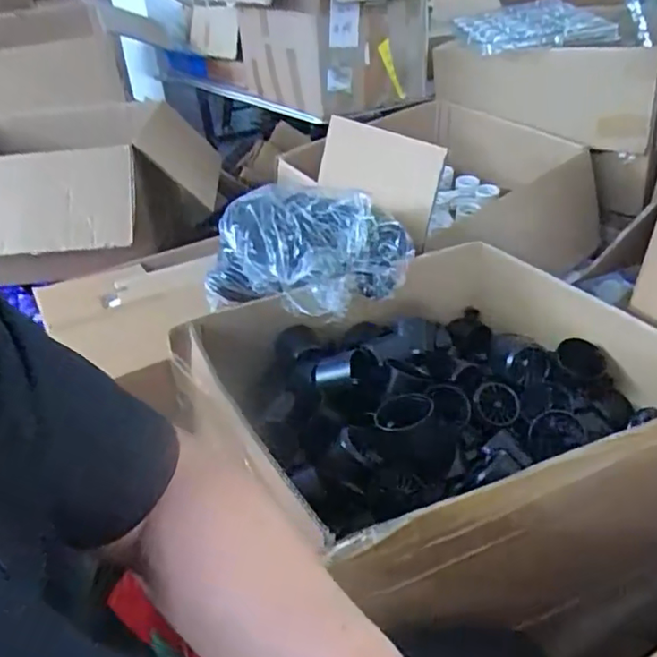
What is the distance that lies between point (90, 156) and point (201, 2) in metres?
0.91

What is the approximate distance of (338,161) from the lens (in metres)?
1.06

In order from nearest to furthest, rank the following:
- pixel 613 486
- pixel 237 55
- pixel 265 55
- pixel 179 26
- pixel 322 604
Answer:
pixel 322 604 → pixel 613 486 → pixel 265 55 → pixel 237 55 → pixel 179 26

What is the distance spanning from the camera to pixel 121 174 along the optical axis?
1174 mm

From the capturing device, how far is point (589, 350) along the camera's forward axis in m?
0.75

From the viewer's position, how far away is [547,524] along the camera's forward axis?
0.54m

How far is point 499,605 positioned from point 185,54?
2.03 metres

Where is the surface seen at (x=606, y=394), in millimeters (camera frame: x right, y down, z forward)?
(344, 82, 737)

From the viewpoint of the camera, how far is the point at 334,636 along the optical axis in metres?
0.30

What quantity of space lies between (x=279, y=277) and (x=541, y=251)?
30.45 inches

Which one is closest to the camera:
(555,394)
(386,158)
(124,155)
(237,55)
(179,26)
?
(555,394)

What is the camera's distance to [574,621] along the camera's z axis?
61.1 cm

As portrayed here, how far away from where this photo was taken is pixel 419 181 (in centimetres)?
93.8

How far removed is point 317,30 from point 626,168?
0.77m

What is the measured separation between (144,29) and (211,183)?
102.5 cm

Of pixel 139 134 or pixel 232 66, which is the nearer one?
pixel 139 134

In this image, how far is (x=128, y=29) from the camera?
216.5 cm

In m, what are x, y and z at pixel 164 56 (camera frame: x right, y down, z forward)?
(-0.638, -1.055, 2.310)

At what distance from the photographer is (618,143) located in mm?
1317

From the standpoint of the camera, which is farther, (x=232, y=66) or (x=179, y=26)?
(x=179, y=26)

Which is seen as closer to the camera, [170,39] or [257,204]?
[257,204]

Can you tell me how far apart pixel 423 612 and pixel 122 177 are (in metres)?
0.98

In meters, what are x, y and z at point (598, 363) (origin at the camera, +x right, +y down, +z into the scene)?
(0.338, 0.044, 0.745)
